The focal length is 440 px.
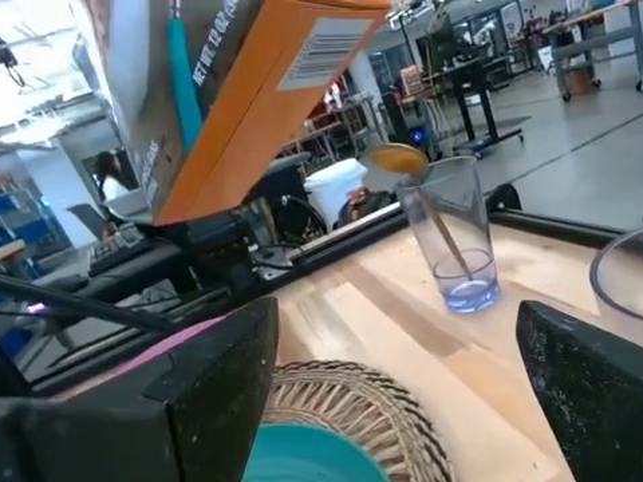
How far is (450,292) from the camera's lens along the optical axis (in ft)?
1.481

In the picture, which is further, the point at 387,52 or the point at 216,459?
the point at 387,52

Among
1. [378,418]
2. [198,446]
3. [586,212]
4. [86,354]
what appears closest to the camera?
[198,446]

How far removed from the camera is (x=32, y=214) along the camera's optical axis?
4.644 m

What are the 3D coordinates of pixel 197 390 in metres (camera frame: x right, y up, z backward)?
(-0.020, -0.024, -0.071)

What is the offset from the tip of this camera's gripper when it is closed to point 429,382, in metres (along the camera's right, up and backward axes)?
(0.073, -0.102, -0.259)

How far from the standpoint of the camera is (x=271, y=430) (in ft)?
1.060

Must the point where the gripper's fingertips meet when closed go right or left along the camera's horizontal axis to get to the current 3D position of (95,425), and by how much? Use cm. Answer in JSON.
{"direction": "left", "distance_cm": 4.5}

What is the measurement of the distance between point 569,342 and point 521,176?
3794 millimetres

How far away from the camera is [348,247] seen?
0.780 m

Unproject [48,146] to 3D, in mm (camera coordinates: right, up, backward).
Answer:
(-2747, 957, -4641)

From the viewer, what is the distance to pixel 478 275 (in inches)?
17.18

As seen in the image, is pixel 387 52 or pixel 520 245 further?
pixel 387 52

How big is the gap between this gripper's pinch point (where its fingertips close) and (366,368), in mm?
330

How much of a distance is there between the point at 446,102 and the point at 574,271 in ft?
14.640

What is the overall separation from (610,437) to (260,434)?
29.1cm

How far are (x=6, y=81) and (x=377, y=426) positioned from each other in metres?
5.607

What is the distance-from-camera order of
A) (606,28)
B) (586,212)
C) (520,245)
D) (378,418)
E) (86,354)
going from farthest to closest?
1. (606,28)
2. (586,212)
3. (86,354)
4. (520,245)
5. (378,418)

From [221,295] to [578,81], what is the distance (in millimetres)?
5193

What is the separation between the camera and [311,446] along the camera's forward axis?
0.308 meters

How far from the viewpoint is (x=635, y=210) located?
2.254m

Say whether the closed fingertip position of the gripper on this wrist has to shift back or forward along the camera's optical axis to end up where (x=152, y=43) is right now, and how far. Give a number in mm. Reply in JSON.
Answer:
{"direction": "forward", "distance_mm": 112}

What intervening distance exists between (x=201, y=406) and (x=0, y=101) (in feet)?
18.745

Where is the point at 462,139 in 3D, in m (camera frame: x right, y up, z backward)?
(1.510, 1.077, -4.526)

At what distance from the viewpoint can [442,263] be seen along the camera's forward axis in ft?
1.449

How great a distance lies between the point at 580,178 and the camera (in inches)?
116.12
